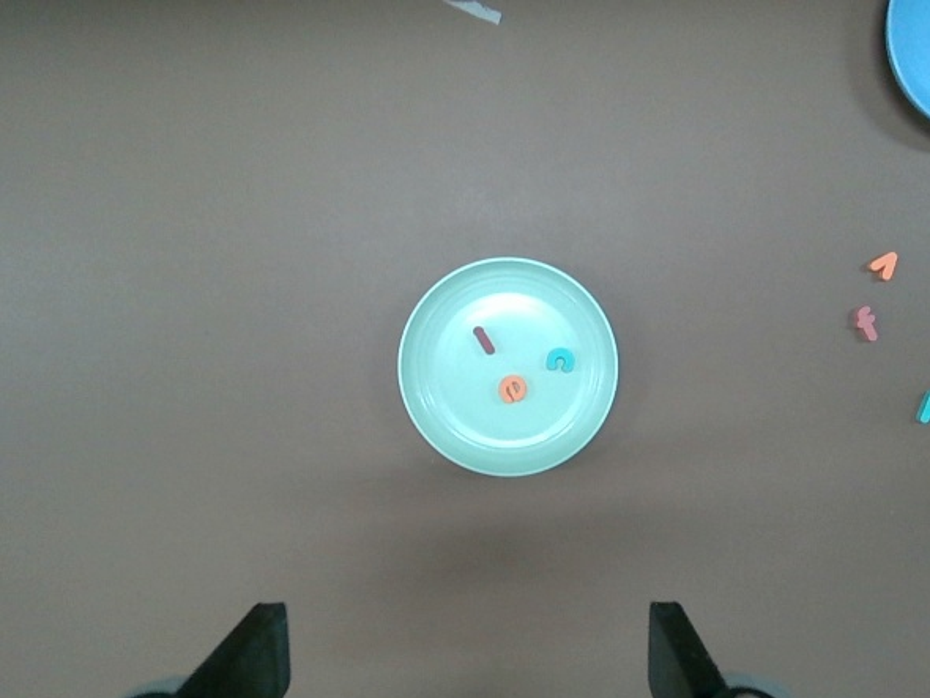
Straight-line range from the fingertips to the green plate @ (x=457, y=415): 0.41 m.
